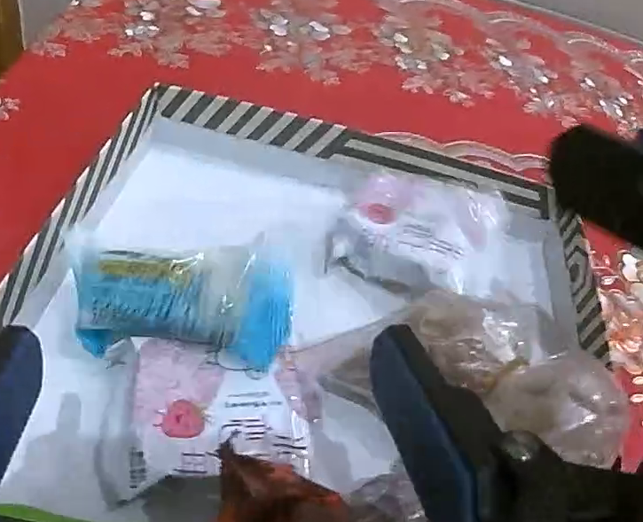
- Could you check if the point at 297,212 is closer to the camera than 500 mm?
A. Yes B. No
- A.
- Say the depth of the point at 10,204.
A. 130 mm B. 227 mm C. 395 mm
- B.
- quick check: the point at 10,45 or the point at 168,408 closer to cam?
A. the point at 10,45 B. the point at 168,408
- B.
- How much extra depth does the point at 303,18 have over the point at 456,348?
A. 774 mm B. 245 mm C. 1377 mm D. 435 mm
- B.
